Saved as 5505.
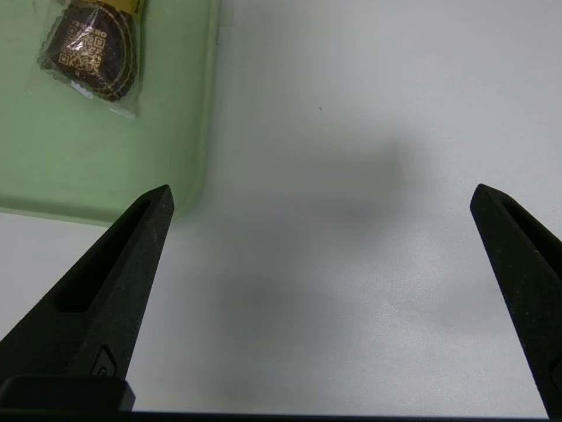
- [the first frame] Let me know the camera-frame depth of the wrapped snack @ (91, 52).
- Somewhere near 176 mm.
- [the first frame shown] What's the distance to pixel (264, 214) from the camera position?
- Close to 205 mm.
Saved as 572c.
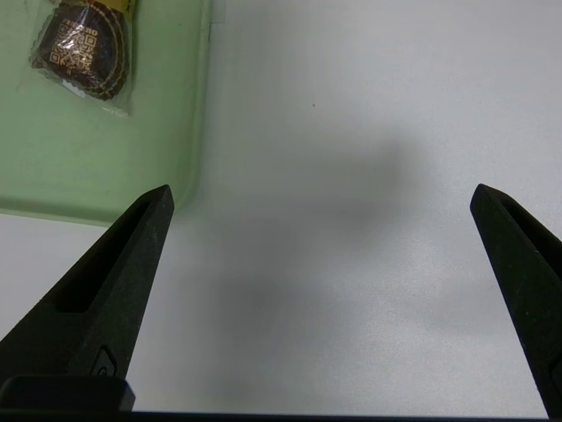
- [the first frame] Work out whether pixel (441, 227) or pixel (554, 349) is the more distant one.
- Pixel (441, 227) is more distant.
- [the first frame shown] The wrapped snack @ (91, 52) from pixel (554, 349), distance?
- It's about 202 mm.
